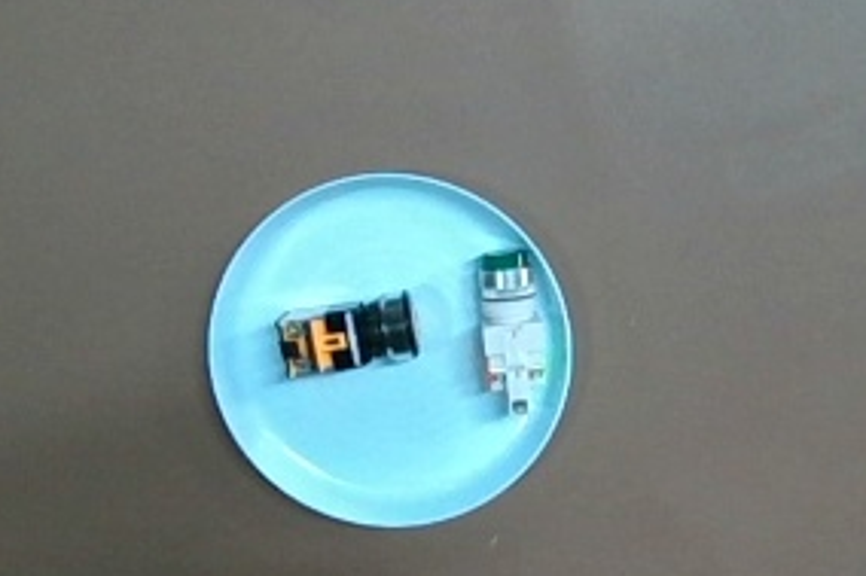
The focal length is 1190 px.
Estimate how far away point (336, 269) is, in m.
0.601
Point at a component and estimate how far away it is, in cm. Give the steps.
Position in the image: (327, 339)
Opposite edges: (282, 347), (412, 325)
Apparent size = √((412 − 282)² + (347 − 325)²) = 132 px
Actual size ≈ 6.5 cm
Distance = focal length × actual size ÷ apparent size = 1190 × 6.5 ÷ 132 = 58.6 cm
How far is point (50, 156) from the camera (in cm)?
58.9
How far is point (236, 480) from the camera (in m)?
0.627
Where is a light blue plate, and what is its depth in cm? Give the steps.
Position in the image: (388, 440)
Opposite edges: (208, 350), (568, 350)
Apparent size = 568 − 208 = 360 px
Actual size ≈ 18.4 cm
Distance = focal length × actual size ÷ apparent size = 1190 × 18.4 ÷ 360 = 60.8 cm
